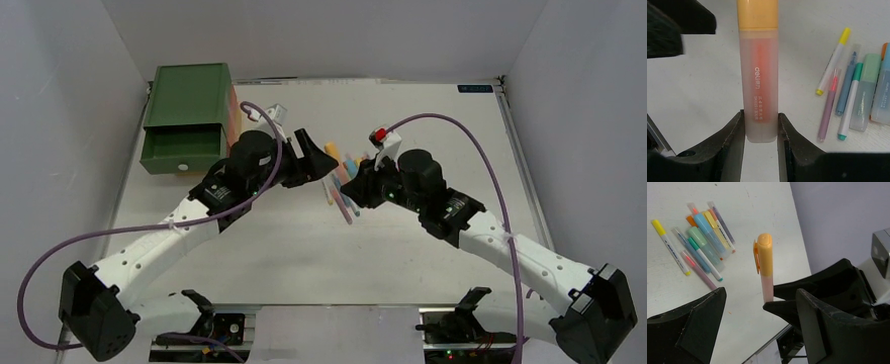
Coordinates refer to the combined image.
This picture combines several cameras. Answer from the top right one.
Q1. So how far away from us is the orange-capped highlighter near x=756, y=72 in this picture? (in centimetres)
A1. Approximately 12.3 cm.

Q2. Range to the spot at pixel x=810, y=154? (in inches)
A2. Approximately 3.0 in.

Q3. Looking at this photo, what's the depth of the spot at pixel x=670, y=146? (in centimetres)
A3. Approximately 41.1 cm.

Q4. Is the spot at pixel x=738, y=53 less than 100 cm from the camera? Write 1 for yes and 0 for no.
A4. 1

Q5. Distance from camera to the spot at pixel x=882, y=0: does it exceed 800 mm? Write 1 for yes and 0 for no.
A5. 0

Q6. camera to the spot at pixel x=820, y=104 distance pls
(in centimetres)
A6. Approximately 32.6 cm.

